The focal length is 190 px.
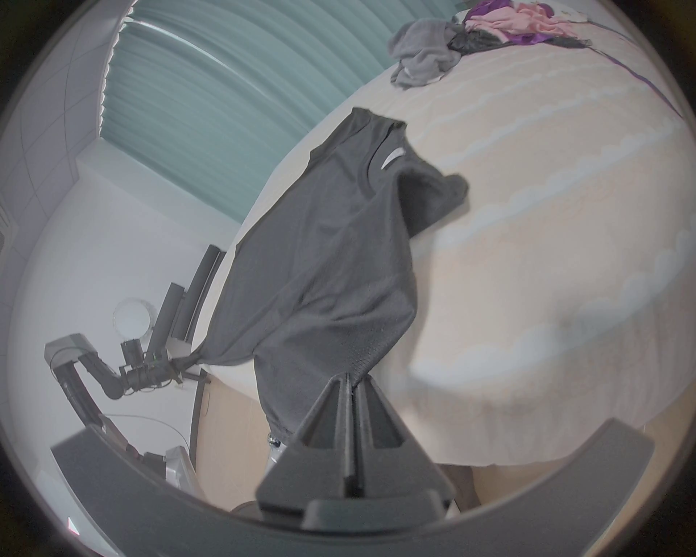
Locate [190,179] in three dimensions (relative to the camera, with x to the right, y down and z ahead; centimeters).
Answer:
(-188.9, -118.8, 168.1)

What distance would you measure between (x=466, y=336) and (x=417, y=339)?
2.7 centimetres

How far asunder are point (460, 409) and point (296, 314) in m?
0.15

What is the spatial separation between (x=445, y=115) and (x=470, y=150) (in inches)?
3.77

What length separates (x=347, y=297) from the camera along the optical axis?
0.441ft

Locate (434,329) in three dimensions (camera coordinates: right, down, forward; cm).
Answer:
(4.7, 2.7, 9.3)

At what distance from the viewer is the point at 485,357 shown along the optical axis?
70 millimetres

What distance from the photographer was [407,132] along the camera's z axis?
0.20 metres

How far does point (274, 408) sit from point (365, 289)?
139 millimetres

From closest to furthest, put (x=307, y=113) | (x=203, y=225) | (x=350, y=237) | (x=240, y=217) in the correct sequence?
(x=350, y=237) → (x=307, y=113) → (x=203, y=225) → (x=240, y=217)

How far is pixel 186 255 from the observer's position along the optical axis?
1799 millimetres

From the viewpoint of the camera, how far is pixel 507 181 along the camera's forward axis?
92 millimetres

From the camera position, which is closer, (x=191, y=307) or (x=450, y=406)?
(x=450, y=406)

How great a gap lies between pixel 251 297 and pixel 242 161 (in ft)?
6.70

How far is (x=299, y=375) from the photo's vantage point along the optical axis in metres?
0.14

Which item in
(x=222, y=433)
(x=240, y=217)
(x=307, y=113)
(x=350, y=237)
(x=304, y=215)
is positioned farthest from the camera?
(x=240, y=217)

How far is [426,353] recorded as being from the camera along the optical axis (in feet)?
0.30

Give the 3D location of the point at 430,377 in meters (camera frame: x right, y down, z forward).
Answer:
(0.042, 0.050, 0.084)

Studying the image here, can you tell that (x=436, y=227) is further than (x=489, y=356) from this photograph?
Yes

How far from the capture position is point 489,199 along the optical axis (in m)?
0.10

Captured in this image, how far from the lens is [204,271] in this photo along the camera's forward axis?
6.304 ft

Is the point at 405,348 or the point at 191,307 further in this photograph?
the point at 191,307

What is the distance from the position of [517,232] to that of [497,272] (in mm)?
27
